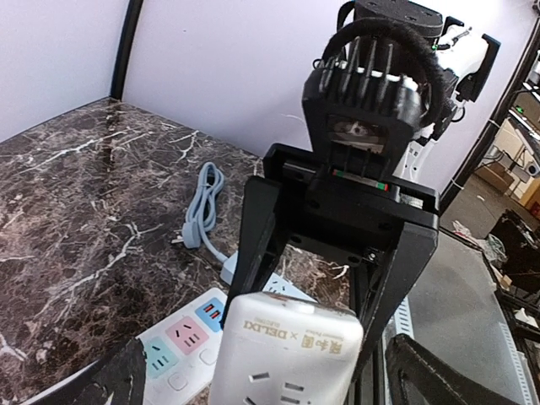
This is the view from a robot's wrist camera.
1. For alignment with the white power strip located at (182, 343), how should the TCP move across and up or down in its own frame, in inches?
It's 3.2 in left and 5.6 in down in the gripper's frame.
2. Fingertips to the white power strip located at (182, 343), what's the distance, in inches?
Estimated at 7.9 in.
